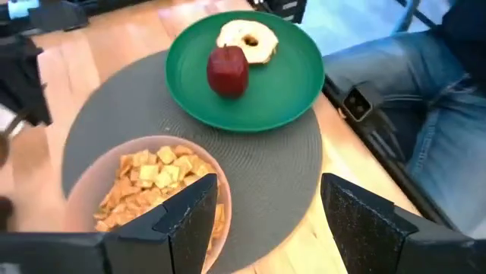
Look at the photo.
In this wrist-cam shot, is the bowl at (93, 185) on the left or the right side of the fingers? left
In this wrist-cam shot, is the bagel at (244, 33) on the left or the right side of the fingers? left
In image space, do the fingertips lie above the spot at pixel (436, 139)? no
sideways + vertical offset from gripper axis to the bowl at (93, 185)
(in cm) left: 18.3cm and down: 8.8cm
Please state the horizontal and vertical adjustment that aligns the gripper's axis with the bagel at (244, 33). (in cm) left: 1.4cm and up: 8.3cm
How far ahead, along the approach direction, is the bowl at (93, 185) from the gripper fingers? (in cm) approximately 14.5cm
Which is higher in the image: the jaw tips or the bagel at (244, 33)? the bagel at (244, 33)
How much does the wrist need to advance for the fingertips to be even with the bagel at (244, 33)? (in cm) approximately 37.9cm
